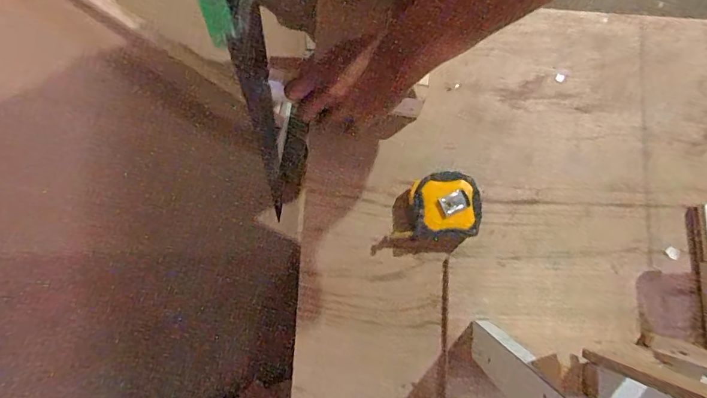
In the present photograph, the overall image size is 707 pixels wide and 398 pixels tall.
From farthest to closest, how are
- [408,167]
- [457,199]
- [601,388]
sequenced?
[408,167] → [457,199] → [601,388]

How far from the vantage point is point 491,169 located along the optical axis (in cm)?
53.1

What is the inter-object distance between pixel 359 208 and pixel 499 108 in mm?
221

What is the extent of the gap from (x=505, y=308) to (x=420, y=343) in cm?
10.6

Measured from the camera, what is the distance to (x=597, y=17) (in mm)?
563

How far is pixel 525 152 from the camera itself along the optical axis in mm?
551

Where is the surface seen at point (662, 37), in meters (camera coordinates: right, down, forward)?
(0.422, -0.220, 0.583)

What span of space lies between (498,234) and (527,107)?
171 mm

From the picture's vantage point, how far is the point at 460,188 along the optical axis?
1.590 ft

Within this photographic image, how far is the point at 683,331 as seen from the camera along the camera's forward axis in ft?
1.63

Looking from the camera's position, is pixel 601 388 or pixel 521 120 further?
pixel 521 120

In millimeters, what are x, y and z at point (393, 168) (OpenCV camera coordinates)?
(50, -38, 531)

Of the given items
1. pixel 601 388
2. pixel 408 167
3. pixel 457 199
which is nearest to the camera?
pixel 601 388

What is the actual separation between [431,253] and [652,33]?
0.44 meters

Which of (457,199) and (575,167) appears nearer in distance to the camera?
(457,199)

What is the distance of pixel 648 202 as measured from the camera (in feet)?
1.79

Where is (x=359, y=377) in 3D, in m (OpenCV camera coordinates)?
(0.007, 0.211, 0.505)

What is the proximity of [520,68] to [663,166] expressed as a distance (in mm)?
222

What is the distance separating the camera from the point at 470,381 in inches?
18.60

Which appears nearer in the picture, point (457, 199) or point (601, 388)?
point (601, 388)

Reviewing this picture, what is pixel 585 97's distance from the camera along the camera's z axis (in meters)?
0.57

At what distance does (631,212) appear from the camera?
21.48 inches

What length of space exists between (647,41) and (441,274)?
432 mm
